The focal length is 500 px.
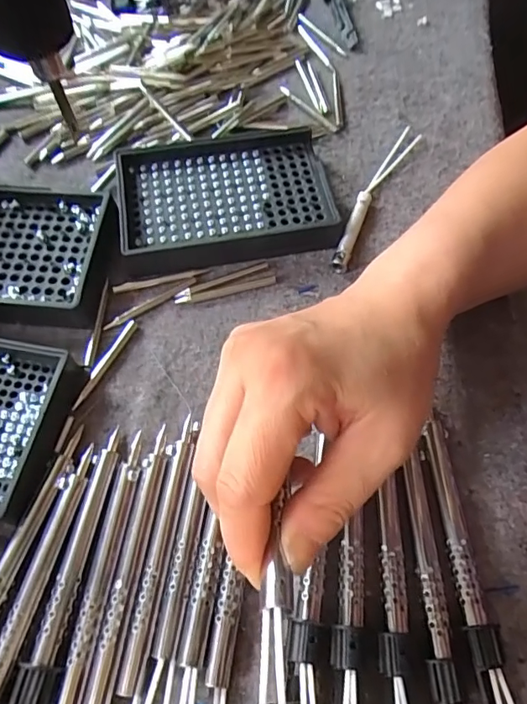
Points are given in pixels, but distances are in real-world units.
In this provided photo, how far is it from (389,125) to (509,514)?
290mm

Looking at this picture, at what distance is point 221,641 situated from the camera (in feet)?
0.730

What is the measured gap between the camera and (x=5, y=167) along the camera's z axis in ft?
1.193

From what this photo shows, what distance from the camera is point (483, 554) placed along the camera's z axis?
248 millimetres

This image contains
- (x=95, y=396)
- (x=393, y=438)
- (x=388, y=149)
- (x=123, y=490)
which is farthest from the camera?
(x=388, y=149)

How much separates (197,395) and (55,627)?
128mm

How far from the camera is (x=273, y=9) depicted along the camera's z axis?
0.448 metres

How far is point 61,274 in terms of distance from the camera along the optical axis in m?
0.306

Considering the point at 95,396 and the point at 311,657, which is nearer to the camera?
the point at 311,657

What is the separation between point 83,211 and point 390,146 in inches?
8.87

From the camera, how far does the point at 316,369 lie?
6.79 inches

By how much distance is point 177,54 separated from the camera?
38.9 cm

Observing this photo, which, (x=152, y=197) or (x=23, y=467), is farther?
(x=152, y=197)

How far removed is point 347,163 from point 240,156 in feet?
0.263

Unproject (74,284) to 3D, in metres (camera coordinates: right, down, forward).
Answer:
(-0.114, -0.041, 0.301)

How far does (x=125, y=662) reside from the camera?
21.9cm

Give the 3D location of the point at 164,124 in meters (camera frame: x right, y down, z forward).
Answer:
(-0.075, -0.170, 0.374)

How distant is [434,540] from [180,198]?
25.5 cm

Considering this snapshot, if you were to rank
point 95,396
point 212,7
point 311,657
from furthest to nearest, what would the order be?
point 212,7 > point 95,396 > point 311,657

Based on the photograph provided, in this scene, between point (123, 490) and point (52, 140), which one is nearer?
point (123, 490)

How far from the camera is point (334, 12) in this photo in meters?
0.441

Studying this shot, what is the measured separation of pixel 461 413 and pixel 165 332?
0.586 ft

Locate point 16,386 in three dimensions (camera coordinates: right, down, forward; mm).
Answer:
(-136, 19, 275)
